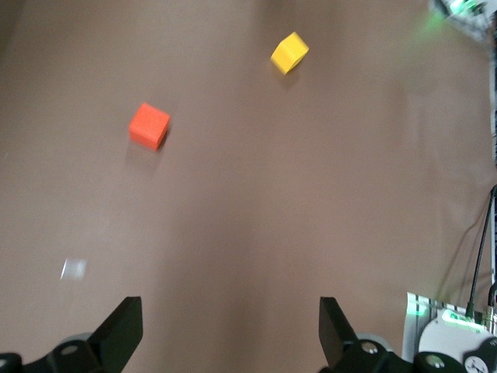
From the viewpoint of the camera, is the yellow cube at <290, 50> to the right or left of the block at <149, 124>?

right

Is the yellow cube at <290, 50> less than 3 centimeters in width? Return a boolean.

False

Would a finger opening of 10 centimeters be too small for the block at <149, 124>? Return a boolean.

False

